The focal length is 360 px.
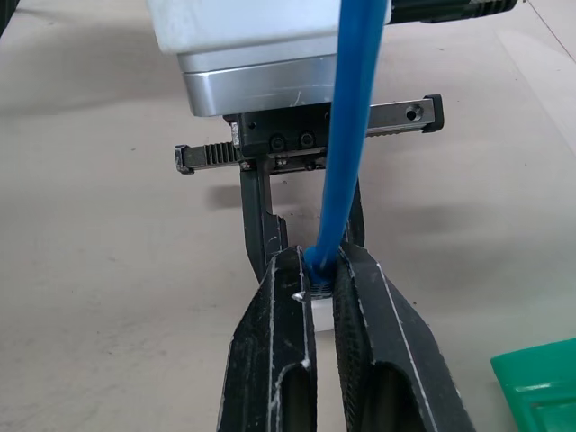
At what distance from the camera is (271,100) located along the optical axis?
8.5 cm

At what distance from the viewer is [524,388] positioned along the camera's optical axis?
11.5 cm

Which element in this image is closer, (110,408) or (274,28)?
(274,28)

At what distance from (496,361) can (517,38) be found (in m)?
0.24

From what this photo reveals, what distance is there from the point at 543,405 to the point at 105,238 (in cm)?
18.6

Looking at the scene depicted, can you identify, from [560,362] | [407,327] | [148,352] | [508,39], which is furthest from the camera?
[508,39]

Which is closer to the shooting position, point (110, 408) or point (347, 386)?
point (347, 386)

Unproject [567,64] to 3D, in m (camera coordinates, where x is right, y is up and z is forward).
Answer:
(0.195, 0.104, 0.240)

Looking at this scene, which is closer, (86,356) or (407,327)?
(407,327)

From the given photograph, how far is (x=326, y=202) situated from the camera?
0.07 meters

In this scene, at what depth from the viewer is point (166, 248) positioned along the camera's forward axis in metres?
0.17

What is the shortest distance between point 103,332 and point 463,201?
18.1 centimetres

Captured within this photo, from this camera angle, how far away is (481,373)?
0.463 ft

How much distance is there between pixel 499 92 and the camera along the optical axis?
22.5 centimetres

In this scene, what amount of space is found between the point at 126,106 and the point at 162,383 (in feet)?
0.52

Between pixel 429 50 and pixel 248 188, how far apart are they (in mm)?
186

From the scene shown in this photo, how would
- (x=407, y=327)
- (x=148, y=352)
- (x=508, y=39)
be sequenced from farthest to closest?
(x=508, y=39)
(x=148, y=352)
(x=407, y=327)

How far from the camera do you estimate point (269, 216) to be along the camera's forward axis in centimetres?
13.8

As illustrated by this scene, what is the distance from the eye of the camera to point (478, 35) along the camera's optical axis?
9.96 inches

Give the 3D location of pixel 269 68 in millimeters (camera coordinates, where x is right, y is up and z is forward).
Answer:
(-3, 34, 80)

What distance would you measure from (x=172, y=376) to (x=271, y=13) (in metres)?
0.13

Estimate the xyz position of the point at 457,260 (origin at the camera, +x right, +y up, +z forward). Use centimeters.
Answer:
(8.2, -2.1, 16.5)

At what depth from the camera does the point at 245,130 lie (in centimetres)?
12.7
